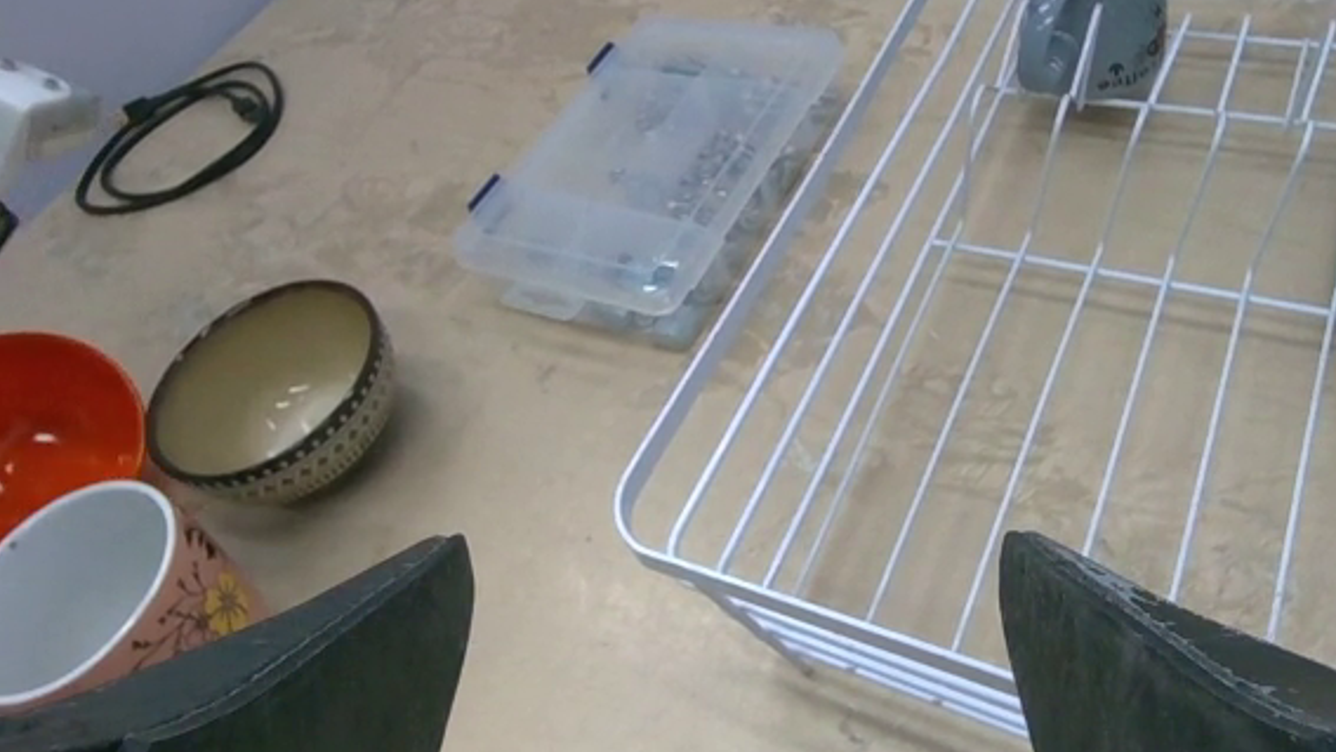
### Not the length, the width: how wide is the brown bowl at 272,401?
Around 4.4 in across.

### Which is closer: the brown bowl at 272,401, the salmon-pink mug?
the salmon-pink mug

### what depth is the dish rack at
The dish rack sits about 17.4 in away.

